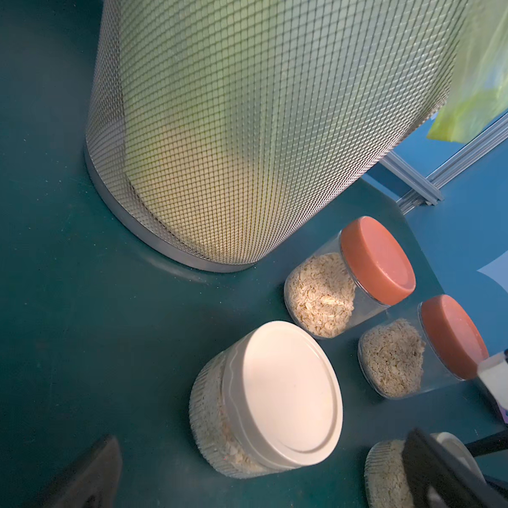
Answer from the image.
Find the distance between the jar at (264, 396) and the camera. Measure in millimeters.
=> 150 mm
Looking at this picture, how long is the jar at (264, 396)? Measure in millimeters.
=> 97 mm
